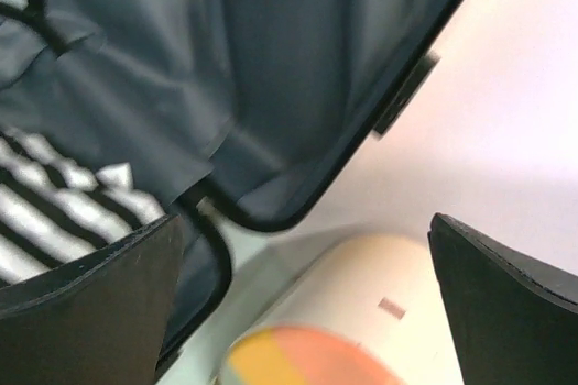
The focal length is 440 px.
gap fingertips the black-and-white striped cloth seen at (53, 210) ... 0.33 meters
